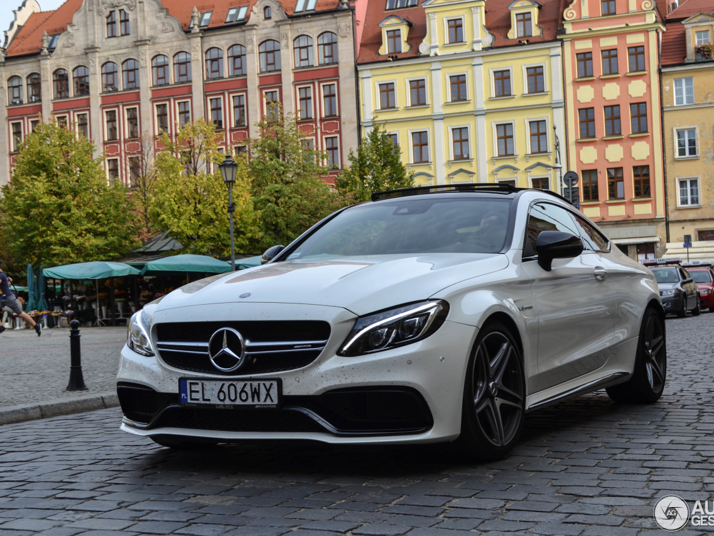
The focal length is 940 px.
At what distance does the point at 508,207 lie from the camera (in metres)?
6.04

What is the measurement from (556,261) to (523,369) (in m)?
1.03

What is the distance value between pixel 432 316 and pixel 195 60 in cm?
5292

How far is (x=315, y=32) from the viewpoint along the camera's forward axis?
5288cm

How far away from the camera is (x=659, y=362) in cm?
756

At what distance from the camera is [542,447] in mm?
5547

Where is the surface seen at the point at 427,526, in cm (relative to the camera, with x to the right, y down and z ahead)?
(28, 103, 373)

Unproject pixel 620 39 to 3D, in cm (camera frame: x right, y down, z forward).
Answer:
(1380, -1196, 4923)

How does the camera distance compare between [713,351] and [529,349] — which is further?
[713,351]

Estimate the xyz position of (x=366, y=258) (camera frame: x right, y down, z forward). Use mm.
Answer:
(56, -56, 5572)

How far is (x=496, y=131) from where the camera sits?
50.7 m

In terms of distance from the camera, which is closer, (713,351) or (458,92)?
(713,351)

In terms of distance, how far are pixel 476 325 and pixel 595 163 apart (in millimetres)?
47063

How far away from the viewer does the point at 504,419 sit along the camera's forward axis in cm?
516

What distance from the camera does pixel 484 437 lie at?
16.0 feet

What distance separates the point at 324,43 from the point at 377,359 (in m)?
50.2

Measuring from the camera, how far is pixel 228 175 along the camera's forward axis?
23.7 metres

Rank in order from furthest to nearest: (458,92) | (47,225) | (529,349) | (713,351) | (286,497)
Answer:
(458,92)
(47,225)
(713,351)
(529,349)
(286,497)

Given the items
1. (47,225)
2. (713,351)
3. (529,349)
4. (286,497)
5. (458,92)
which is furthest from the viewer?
(458,92)

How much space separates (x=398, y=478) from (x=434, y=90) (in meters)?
48.0

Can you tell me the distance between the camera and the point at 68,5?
62.9 metres

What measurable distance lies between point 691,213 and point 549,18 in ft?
42.6

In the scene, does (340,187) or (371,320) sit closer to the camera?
(371,320)
